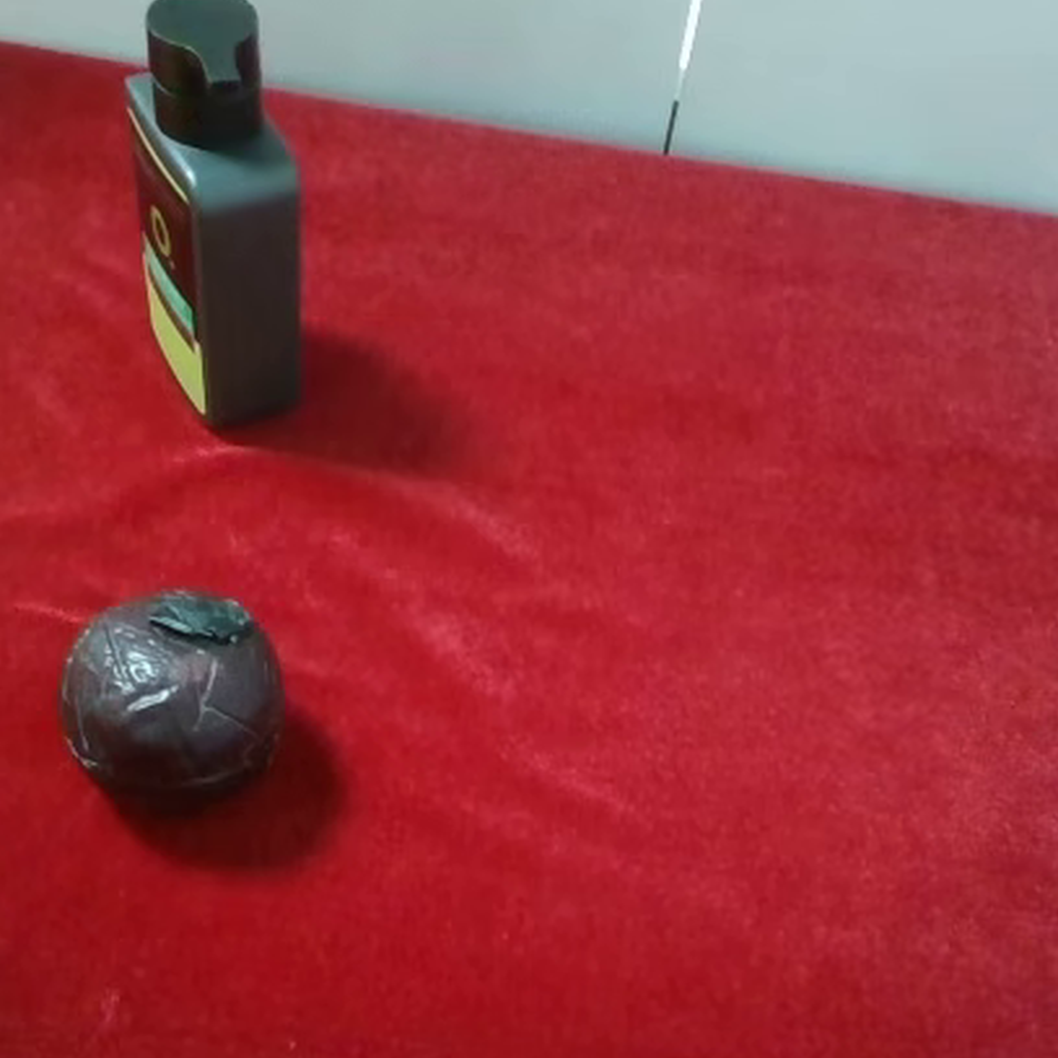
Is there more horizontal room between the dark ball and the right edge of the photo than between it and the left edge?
yes
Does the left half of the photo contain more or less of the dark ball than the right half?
more
